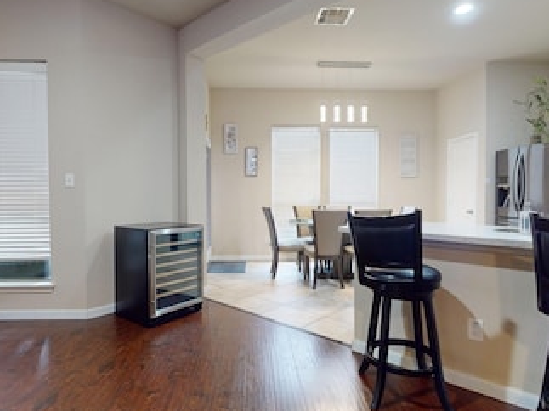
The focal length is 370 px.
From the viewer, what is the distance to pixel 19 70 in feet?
10.7

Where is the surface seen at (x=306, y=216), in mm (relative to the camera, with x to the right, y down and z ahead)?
(508, 171, 5992)

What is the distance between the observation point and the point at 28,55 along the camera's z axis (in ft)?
10.6

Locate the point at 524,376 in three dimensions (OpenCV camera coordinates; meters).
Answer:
(1.32, 0.90, 2.04)

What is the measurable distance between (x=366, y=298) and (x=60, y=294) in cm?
269

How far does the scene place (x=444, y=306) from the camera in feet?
7.54

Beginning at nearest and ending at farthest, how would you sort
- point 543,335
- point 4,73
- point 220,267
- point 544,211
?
point 543,335, point 4,73, point 544,211, point 220,267

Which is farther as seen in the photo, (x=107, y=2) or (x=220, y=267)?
(x=220, y=267)

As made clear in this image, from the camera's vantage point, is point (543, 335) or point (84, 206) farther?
point (84, 206)

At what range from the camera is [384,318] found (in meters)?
2.10

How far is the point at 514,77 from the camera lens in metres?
5.16

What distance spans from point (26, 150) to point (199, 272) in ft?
6.39

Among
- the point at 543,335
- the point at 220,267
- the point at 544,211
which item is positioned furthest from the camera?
the point at 220,267

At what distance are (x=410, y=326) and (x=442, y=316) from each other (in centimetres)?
24

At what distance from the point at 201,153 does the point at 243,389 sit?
2670mm

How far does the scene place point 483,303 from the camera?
84.7 inches

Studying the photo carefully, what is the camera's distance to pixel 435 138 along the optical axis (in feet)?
21.5

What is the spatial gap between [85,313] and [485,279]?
3.22 metres

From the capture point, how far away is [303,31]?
4.06 meters

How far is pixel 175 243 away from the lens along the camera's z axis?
3.48 meters

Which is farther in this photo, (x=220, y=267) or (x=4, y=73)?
(x=220, y=267)

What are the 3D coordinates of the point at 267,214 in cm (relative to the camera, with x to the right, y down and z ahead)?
(-10, 12, 498)

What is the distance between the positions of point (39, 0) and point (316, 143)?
4.35 metres
